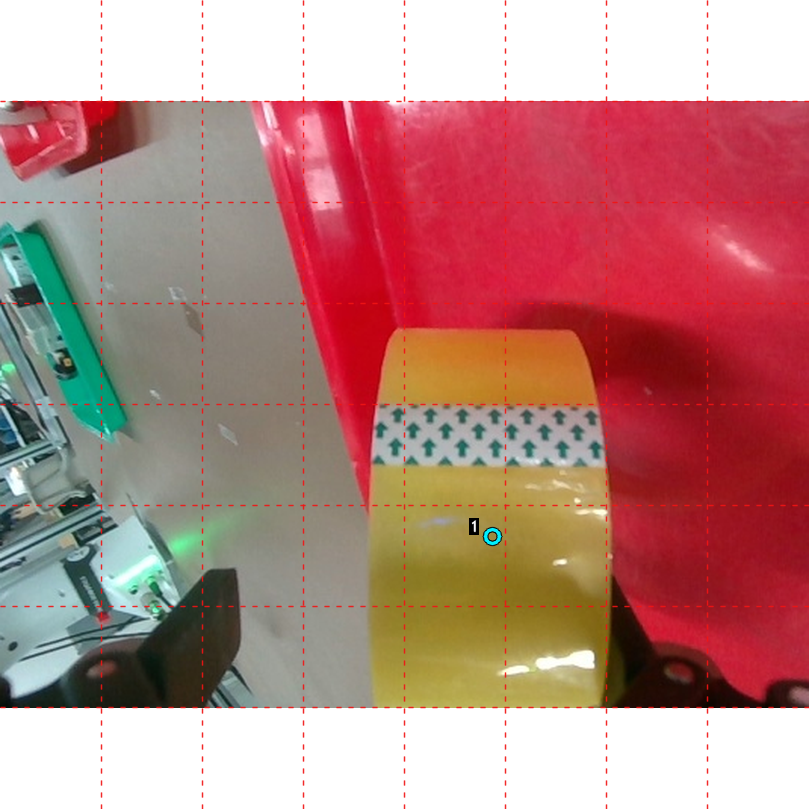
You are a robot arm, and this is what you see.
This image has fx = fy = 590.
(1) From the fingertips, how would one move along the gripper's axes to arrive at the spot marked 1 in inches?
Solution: 0.7 inches right, 1.3 inches up and 1.7 inches back
